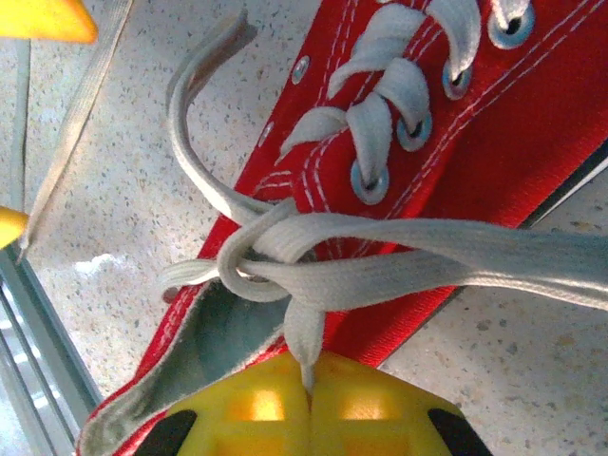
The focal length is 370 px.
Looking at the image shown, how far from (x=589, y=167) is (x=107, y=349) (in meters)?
0.246

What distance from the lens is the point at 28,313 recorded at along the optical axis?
0.926ft

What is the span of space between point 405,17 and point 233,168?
0.106 meters

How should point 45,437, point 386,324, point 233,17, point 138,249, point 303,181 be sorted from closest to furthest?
1. point 303,181
2. point 386,324
3. point 233,17
4. point 138,249
5. point 45,437

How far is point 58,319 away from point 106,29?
0.628ft

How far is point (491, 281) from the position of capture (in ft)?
0.223

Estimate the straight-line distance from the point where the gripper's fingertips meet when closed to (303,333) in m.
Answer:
0.026

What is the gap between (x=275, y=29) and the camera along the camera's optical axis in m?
0.152

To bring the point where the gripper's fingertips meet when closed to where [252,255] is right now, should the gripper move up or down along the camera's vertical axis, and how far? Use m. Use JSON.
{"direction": "up", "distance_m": 0.030}

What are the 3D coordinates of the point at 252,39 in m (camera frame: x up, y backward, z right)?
(0.082, -0.158, -0.023)

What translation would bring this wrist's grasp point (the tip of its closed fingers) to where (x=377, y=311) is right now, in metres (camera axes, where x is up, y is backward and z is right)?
(0.015, -0.001, 0.017)

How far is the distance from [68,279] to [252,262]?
229mm

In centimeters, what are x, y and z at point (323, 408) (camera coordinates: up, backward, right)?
(-3.0, -6.4, 0.3)

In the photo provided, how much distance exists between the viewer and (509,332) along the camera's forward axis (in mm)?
111

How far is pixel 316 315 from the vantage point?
0.070 m

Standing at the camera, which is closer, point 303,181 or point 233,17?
point 303,181

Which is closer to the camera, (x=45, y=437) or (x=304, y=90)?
(x=304, y=90)

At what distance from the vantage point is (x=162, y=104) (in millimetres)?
190

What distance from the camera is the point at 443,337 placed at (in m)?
0.121

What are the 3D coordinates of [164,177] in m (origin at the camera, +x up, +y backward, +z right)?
(0.028, -0.190, -0.072)

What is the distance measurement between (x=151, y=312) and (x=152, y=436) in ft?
0.510

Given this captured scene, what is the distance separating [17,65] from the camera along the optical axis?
27.4 centimetres

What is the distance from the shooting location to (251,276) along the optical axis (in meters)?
0.075

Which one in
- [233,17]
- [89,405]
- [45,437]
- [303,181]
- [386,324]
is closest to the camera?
[303,181]

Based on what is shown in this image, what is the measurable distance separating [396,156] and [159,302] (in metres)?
0.165

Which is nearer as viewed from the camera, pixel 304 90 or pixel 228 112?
pixel 304 90

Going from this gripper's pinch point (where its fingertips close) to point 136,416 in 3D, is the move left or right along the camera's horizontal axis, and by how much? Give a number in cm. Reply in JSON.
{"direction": "left", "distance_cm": 4.7}
